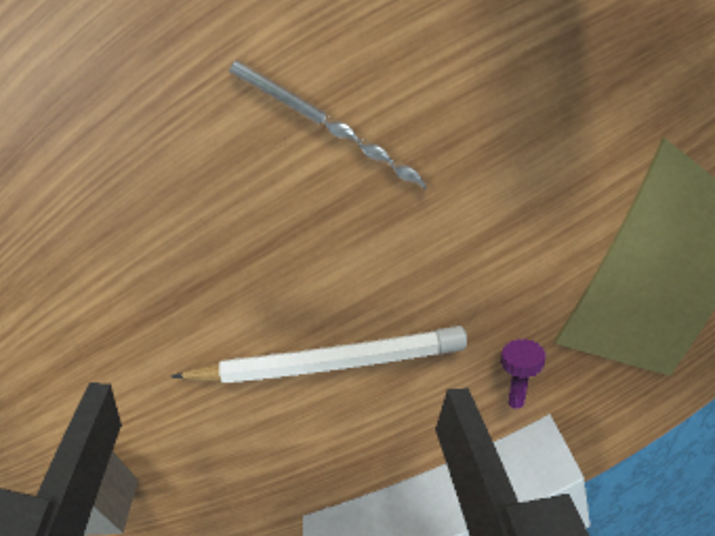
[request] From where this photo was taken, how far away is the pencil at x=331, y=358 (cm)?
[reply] 17.6 centimeters, roughly.
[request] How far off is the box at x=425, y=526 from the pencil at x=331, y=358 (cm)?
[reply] They're about 10.5 centimeters apart.
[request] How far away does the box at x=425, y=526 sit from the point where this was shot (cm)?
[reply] 20.2 centimeters or so.
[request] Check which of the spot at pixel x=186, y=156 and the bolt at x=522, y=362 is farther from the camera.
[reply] The bolt at x=522, y=362 is farther.
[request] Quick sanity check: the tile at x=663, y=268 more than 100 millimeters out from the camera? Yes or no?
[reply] Yes.
